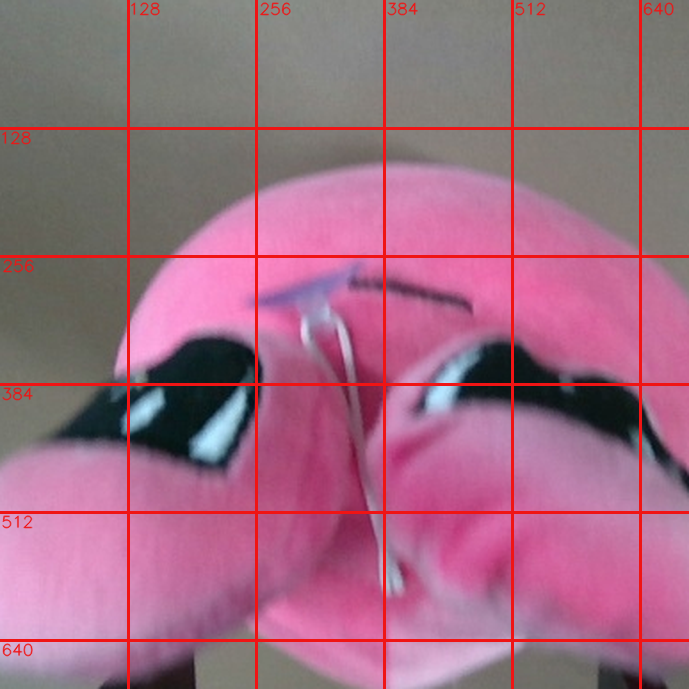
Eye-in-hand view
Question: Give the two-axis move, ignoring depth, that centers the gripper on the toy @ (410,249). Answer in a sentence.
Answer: Go 2 mm to the right and 92 mm up.

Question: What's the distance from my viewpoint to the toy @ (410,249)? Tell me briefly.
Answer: 150 mm, roughly.

